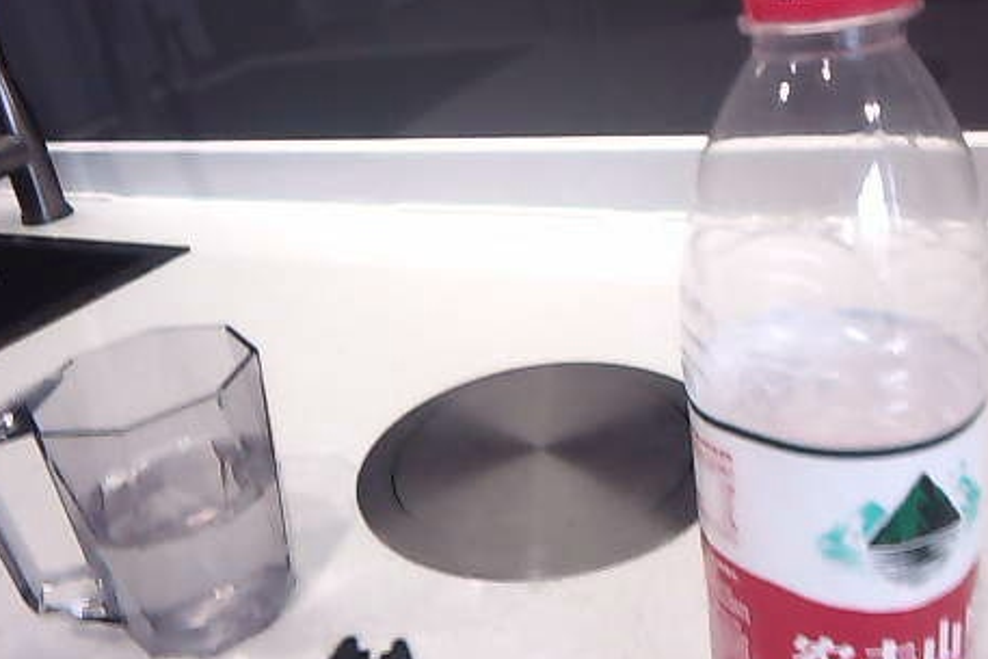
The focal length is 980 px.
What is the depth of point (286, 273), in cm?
72.3
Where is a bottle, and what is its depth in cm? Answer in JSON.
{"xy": [835, 297], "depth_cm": 18.9}
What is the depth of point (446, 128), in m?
0.81
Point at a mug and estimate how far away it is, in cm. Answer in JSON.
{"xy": [148, 426], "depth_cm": 30.9}
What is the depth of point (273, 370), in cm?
57.1
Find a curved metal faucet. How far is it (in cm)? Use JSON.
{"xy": [18, 156], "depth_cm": 101.1}
